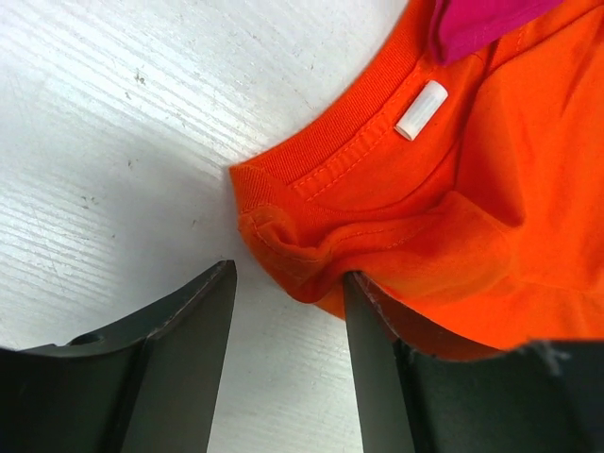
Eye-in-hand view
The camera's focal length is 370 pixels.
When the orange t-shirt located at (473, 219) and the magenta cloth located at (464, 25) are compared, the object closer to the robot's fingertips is the orange t-shirt.
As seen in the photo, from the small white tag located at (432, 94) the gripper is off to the left.
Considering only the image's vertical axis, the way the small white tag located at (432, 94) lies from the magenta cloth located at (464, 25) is down.
